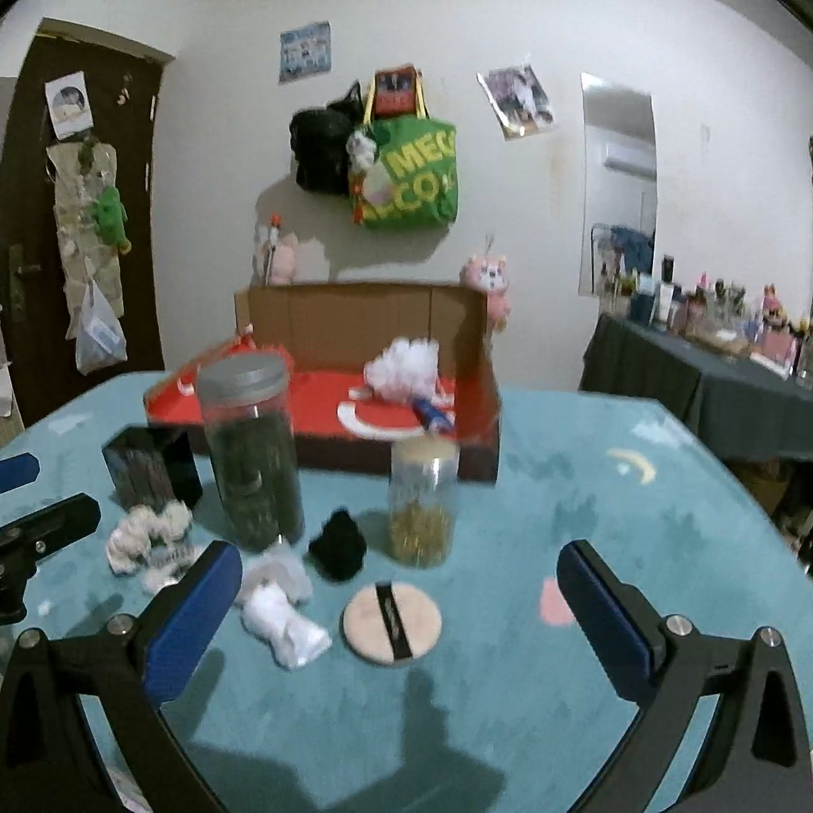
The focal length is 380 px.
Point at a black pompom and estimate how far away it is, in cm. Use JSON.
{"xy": [338, 545], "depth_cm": 22.6}
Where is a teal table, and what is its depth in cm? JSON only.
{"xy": [616, 520], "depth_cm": 27.8}
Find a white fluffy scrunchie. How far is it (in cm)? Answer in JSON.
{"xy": [144, 538], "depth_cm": 21.4}
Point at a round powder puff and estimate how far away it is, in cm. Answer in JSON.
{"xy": [391, 620], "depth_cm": 19.1}
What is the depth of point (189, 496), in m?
0.277
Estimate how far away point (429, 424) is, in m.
0.395
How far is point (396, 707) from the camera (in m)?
0.153
